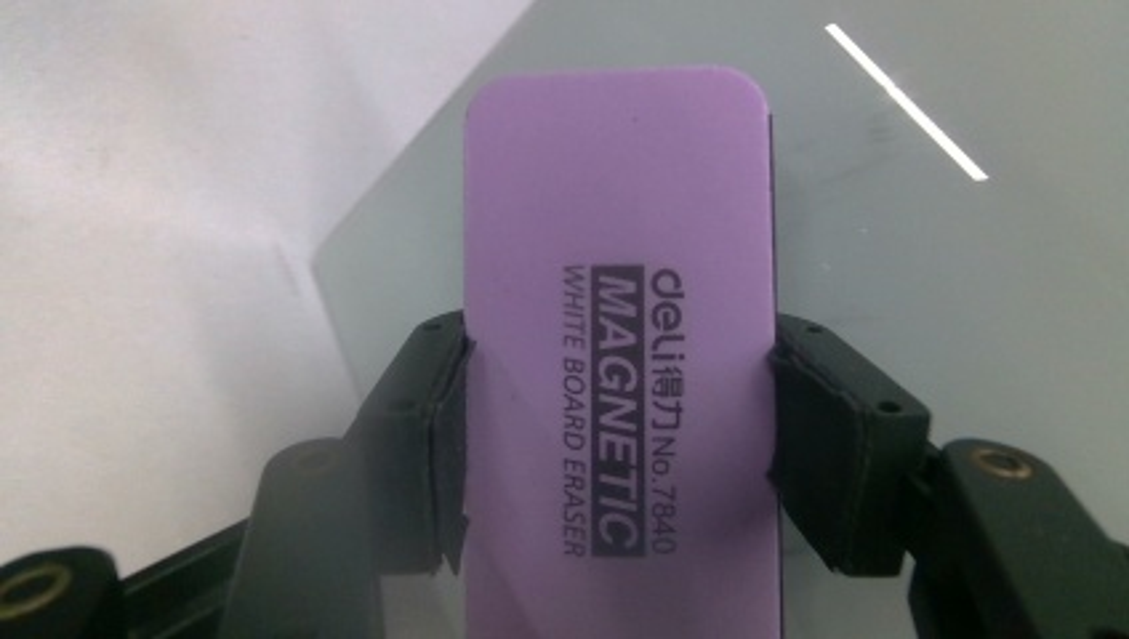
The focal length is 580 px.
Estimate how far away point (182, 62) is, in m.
0.217
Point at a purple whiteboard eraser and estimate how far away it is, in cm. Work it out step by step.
Position in the image: (624, 533)
Opposite edges: (475, 352), (768, 352)
Span in the image = 768 − 475 = 293 px
True span ≈ 4.1 cm
Depth = focal length × true span / span in the image = 580 × 4.1 / 293 = 8.1 cm
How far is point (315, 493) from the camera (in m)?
0.060
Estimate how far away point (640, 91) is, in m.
0.082
